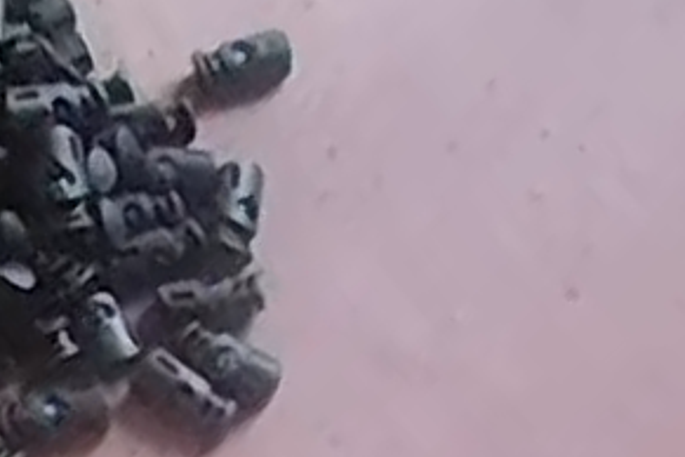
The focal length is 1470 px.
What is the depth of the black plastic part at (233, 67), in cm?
40.9
